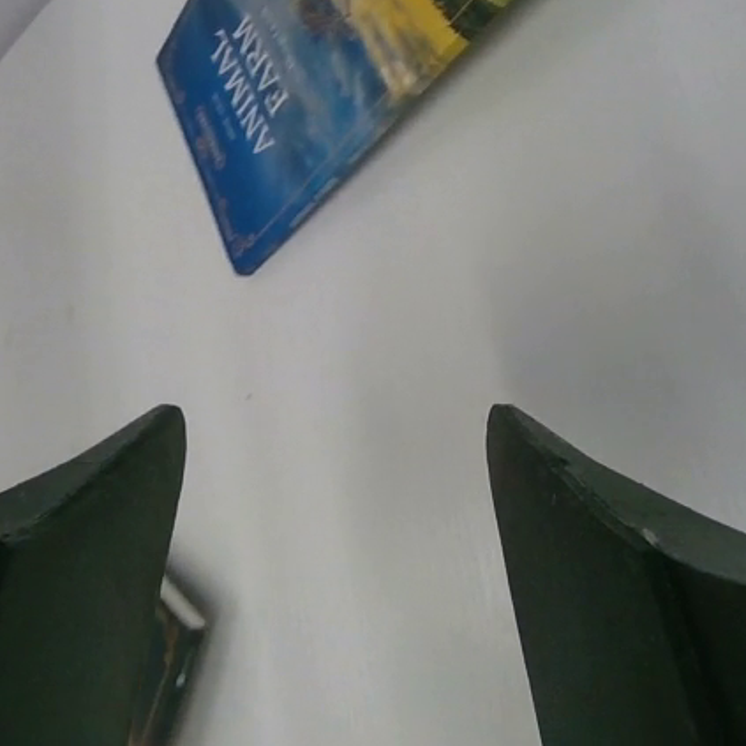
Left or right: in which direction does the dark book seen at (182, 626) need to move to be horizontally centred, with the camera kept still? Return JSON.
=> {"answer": "right"}
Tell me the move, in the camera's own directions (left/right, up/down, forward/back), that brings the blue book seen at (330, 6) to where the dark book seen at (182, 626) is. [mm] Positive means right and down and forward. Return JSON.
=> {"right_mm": -70, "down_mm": 273, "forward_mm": 35}
